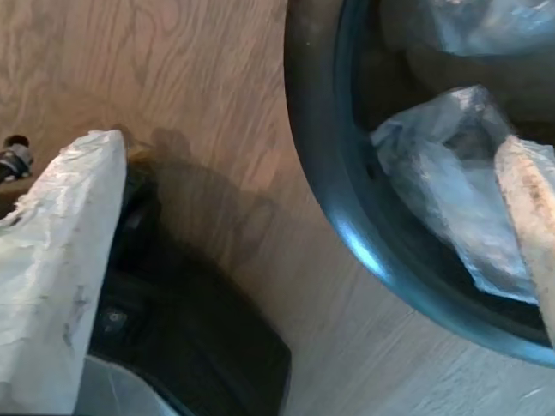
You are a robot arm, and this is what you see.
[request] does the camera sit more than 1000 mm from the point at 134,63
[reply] No.
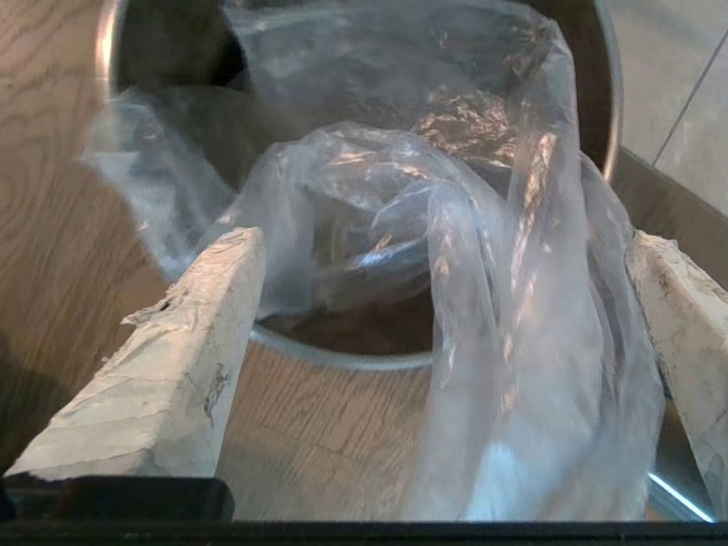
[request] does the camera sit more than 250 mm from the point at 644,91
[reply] Yes.
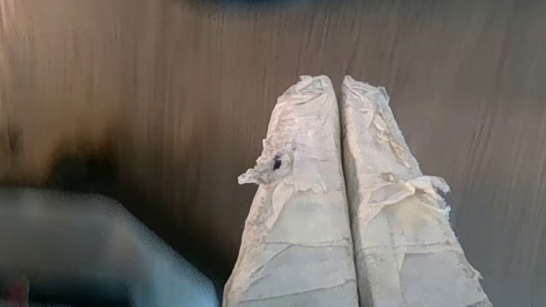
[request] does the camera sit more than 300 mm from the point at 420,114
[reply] Yes.
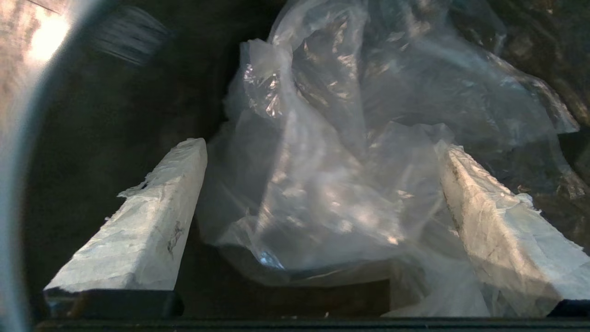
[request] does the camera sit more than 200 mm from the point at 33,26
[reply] Yes.
